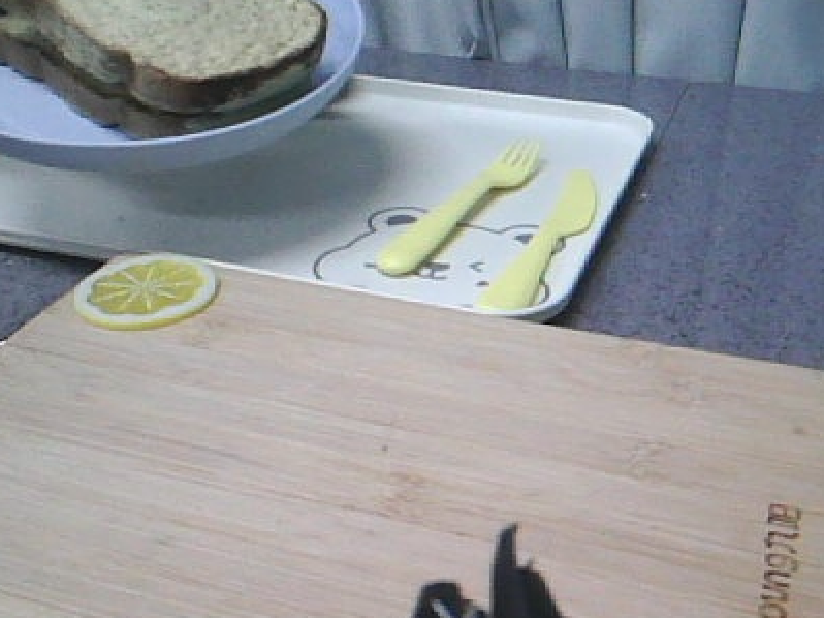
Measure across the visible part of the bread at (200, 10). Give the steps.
Actual size ~ 15.5 cm
Edges: (3, 10), (321, 10)
Size in the image = 321 - 3 = 318 px
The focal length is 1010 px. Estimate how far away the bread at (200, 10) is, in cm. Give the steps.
Depth = focal length * actual size / size in the image = 1010 * 15.5 / 318 = 49.2 cm
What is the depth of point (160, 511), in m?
0.324
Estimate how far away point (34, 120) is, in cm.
49.6
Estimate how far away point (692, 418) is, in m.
0.358
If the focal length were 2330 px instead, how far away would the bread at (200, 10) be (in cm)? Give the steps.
Depth = focal length * actual size / size in the image = 2330 * 15.5 / 318 = 113.6 cm
